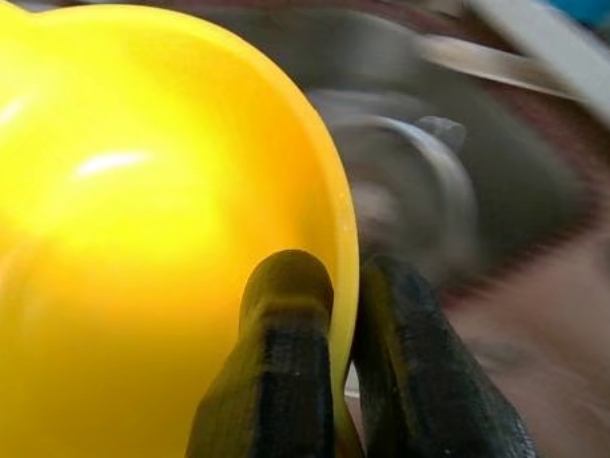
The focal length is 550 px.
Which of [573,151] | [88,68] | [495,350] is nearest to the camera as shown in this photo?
[88,68]

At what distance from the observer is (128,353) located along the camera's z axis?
0.430 ft

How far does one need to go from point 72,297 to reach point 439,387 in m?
0.107

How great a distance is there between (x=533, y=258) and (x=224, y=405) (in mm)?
366

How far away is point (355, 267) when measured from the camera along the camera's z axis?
0.270 ft

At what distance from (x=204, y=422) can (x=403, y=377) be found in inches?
0.95

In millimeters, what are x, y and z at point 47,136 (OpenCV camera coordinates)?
(-65, -23, 134)

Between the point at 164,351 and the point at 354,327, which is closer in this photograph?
the point at 354,327

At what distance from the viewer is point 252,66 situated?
0.099 meters

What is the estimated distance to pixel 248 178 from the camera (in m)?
0.128

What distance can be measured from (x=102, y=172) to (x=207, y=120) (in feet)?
0.120

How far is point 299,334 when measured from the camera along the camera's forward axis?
0.232ft

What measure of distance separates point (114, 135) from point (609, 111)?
496 millimetres

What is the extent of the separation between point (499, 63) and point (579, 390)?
0.354m

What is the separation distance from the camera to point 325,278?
0.285 ft

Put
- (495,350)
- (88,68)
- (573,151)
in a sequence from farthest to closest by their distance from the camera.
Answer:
(573,151) → (495,350) → (88,68)

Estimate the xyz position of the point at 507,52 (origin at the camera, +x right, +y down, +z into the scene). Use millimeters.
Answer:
(211, -183, 564)

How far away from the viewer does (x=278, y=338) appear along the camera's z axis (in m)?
0.070

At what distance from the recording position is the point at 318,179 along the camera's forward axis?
9.2 centimetres

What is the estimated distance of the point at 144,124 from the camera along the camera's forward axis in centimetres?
13.3

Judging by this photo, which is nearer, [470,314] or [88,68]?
[88,68]

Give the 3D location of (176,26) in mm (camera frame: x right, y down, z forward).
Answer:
(-25, -39, 104)
